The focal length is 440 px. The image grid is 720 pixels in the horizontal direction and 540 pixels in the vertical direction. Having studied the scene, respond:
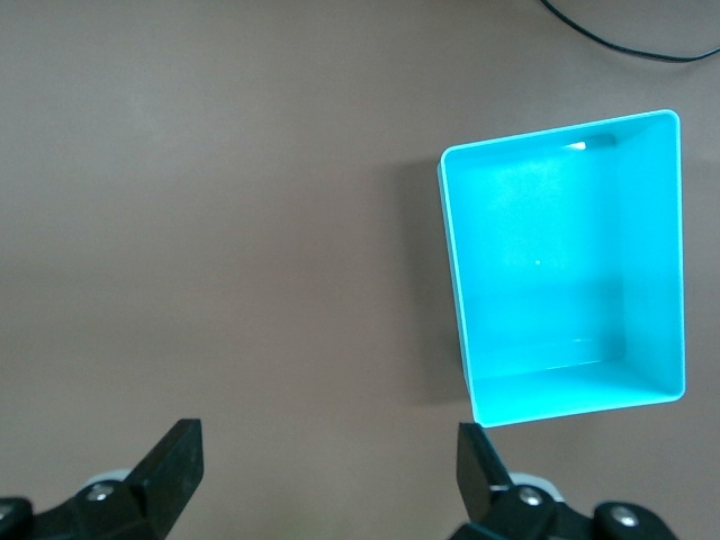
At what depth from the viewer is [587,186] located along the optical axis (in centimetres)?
54.3

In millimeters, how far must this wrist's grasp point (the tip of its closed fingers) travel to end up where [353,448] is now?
502

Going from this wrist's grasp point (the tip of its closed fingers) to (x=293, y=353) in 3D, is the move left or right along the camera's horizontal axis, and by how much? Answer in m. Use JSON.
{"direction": "left", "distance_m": 0.085}

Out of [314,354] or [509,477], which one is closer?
[509,477]

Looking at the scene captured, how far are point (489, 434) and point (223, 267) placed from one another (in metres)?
0.44

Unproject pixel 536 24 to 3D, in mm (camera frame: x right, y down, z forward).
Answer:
(204, -291, 507)

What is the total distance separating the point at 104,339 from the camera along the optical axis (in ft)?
1.97

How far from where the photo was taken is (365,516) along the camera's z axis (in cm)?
65.0

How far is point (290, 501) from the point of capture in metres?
0.65

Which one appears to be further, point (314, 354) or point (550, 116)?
point (314, 354)

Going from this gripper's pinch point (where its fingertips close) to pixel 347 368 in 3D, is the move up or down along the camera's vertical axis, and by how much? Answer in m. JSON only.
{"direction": "down", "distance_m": 0.073}

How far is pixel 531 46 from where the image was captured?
1.682ft

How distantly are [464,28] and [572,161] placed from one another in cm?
20.7

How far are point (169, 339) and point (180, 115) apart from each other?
0.972ft

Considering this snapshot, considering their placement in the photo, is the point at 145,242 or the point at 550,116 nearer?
the point at 550,116

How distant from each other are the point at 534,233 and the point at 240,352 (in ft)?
1.39

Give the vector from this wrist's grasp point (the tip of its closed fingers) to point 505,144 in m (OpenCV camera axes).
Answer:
(0.164, -0.196, 0.300)

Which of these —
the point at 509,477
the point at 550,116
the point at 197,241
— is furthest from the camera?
the point at 197,241

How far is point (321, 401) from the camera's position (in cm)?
61.2

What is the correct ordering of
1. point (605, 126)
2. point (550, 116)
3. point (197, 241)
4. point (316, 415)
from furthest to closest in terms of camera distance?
point (316, 415) > point (197, 241) > point (550, 116) > point (605, 126)

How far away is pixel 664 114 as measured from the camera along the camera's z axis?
1.420 feet

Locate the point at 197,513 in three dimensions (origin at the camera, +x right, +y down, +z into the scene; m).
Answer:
(-0.251, 0.367, 0.655)

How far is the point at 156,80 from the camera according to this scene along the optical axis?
52.9 centimetres

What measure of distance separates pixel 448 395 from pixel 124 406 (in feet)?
1.52

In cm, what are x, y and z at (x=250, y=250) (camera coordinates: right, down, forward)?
(-14.7, -2.8, 57.0)

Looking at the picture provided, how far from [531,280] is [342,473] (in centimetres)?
38.4

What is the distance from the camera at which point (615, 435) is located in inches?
24.14
